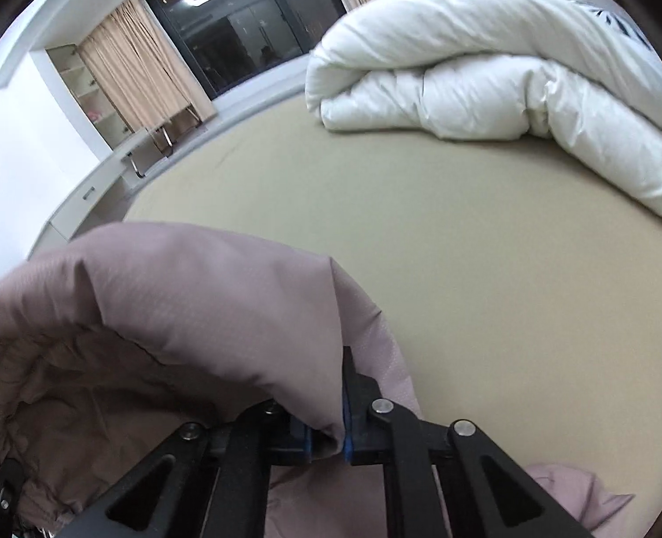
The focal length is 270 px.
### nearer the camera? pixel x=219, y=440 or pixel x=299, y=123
pixel x=219, y=440

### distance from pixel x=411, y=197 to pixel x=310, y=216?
133mm

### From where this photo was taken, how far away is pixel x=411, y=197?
312mm

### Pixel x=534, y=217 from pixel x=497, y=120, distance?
159mm

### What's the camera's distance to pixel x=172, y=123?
1941mm

